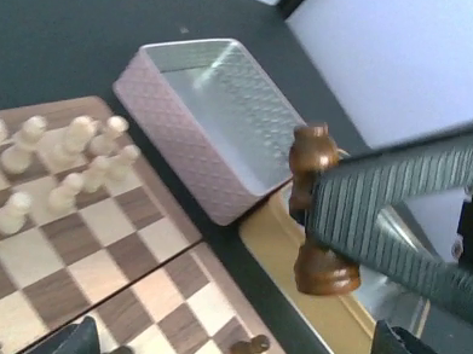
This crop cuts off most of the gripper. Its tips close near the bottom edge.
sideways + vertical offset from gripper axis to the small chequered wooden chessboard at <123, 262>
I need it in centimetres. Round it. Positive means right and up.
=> -7, -10
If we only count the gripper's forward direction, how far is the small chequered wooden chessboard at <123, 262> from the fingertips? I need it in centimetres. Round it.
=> 18
